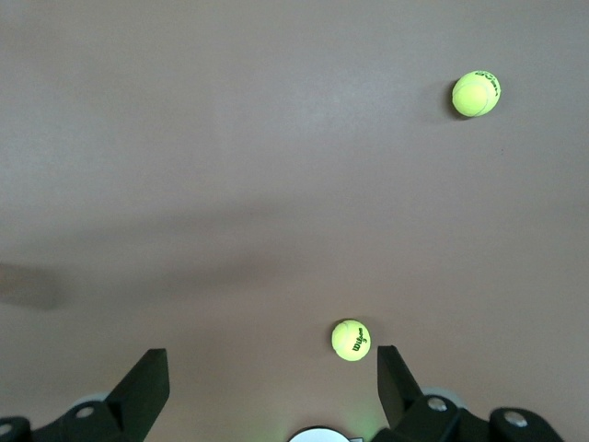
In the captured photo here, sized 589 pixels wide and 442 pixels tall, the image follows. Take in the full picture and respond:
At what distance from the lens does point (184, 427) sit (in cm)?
70.8

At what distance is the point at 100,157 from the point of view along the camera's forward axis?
596 millimetres

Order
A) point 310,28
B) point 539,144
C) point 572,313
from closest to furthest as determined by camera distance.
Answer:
point 310,28
point 539,144
point 572,313

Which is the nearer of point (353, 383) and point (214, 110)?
point (214, 110)

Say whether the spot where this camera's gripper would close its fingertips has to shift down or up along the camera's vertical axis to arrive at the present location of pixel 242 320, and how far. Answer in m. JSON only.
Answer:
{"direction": "down", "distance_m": 0.123}

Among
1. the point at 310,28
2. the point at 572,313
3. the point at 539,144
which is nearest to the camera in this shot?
the point at 310,28

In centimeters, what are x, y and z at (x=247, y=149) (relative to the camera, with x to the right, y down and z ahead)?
(-8.3, -12.2, 59.7)

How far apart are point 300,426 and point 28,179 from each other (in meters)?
0.68

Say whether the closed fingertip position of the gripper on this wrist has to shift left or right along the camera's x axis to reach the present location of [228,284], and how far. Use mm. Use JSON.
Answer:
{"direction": "left", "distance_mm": 112}

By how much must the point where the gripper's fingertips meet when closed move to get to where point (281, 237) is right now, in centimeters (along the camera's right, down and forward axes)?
(-1.7, -3.4, 46.5)

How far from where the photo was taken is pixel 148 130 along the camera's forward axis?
23.16 inches

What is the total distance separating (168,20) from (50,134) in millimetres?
273

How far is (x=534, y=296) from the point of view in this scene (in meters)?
0.66

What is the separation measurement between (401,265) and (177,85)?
49.1cm

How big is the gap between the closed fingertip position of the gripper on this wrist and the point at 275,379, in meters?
0.58

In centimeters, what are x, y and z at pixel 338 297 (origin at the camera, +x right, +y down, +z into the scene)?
(7.6, 13.8, 65.4)

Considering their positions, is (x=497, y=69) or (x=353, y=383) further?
(x=353, y=383)

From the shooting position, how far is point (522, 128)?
1.947ft

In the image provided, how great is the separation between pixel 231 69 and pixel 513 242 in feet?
1.88

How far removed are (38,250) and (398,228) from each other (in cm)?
64.2

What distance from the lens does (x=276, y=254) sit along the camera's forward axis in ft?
2.08

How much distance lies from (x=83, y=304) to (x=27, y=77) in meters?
0.40

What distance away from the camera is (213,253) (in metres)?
0.63

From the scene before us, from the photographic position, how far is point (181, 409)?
2.294ft

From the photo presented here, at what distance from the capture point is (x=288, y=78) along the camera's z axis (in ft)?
1.88

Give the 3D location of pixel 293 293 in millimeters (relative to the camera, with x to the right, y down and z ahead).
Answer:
(-7, 129, 651)
